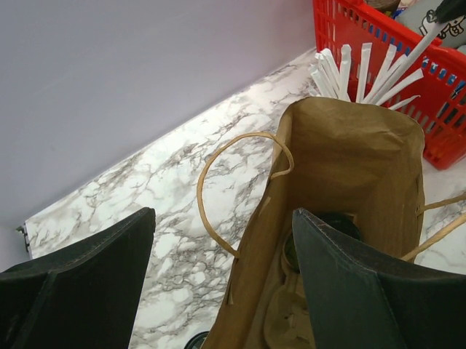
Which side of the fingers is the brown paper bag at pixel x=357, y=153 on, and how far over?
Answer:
Right by 14.6 cm
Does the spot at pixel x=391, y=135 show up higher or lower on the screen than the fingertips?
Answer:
Higher
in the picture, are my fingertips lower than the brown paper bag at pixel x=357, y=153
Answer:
Yes
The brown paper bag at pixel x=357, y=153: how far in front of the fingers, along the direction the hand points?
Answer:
14.9 cm
